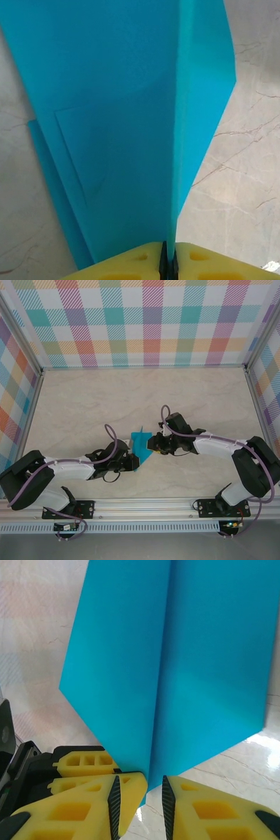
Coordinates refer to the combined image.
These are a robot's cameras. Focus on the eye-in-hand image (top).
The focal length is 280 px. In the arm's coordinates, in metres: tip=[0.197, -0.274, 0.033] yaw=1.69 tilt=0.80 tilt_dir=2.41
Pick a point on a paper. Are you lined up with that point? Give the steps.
Paper: at (121, 108)
Going straight down, the gripper lands at: (144, 246)
Error right in the picture ≈ -0.011 m
Error up in the picture ≈ 0.051 m
Picture right, in the arm's axes = (cos(yaw), sin(yaw)) = (cos(1.69), sin(1.69)) = (-0.119, 0.993)
Picture up, in the arm's axes = (-sin(yaw), cos(yaw)) = (-0.993, -0.119)
Move = error right * picture right + error up * picture up = -0.011 * (-0.119, 0.993) + 0.051 * (-0.993, -0.119) = (-0.049, -0.017) m
Goal = tip + move = (0.197, -0.274) + (-0.049, -0.017) = (0.148, -0.291) m
Length of the move = sqrt((-0.049)^2 + (-0.017)^2) = 0.052 m
Lined up (within 0.02 m)? 0.052 >= 0.02, so no
